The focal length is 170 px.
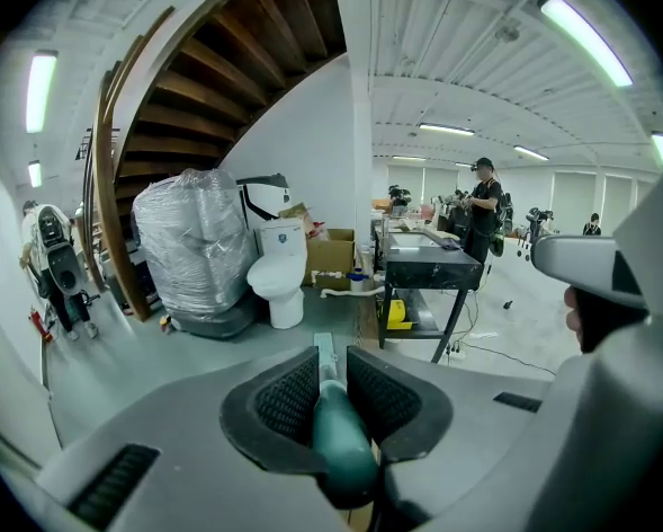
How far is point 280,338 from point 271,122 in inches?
94.08

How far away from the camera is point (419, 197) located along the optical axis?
6.081 m

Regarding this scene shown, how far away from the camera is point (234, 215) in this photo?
111.4cm

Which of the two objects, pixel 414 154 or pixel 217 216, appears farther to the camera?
pixel 414 154

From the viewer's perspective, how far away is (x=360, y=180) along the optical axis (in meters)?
2.205

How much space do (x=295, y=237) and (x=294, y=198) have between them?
0.855 metres

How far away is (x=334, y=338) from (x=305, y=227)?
3.623 ft

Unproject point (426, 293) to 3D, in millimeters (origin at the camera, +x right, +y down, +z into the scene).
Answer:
(1297, 377, 2151)

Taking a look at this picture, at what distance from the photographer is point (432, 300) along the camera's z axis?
200.0 centimetres

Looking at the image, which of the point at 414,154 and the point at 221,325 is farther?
the point at 414,154

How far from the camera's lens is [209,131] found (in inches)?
51.95

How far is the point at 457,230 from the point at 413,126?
314.0 cm

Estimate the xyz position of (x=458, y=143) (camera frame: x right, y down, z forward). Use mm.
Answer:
(3962, -3821, 3912)

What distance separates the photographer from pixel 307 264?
1722 mm

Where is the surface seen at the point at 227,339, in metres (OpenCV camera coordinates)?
(-0.790, 0.563, 1.123)

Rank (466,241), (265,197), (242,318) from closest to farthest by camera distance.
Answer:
(242,318) < (265,197) < (466,241)

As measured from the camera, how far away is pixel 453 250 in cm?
97.7

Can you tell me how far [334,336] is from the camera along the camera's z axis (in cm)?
118.8

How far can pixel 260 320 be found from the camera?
1327 mm

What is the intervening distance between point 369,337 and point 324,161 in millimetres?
1901

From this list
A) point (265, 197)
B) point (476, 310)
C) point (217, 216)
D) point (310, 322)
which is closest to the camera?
point (217, 216)

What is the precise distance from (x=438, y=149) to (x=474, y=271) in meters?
6.388
